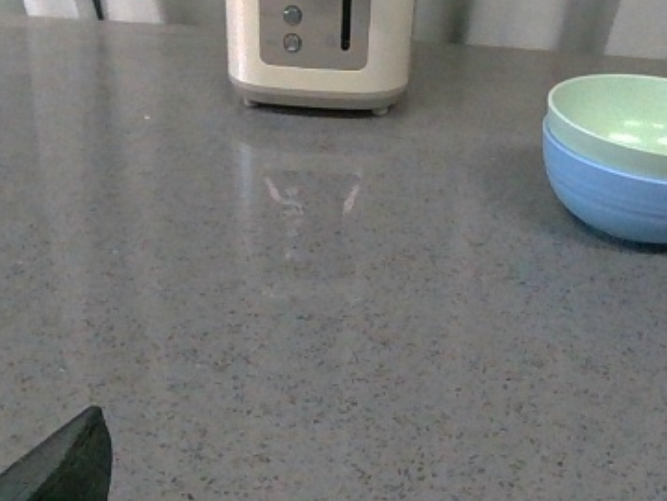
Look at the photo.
In the approach direction, what's the distance between the fingertips and the blue bowl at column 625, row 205?
Answer:
Roughly 30.2 cm.
How far do I shift left or right to line up with the blue bowl?
Answer:
Right: 15.0 cm.
